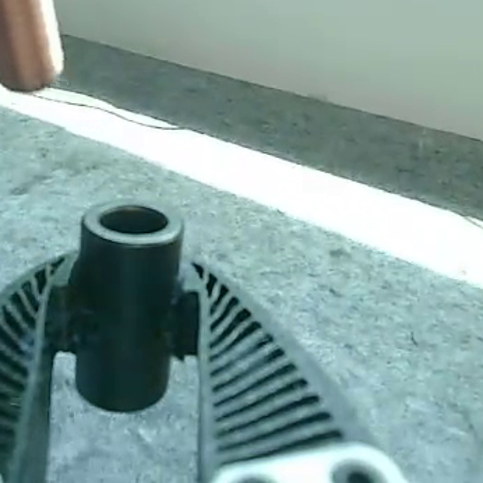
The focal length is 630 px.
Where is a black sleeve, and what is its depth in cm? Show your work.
Pixel: (129, 303)
Edges: (115, 411), (129, 199)
Apparent size = sqrt((129 - 115)^2 + (411 - 199)^2) = 212 px
Physical size ≈ 4.0 cm
Depth = focal length * physical size / apparent size = 630 * 4.0 / 212 = 11.9 cm
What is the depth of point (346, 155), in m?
0.43
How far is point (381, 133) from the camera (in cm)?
45.5
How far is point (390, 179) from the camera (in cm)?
40.3
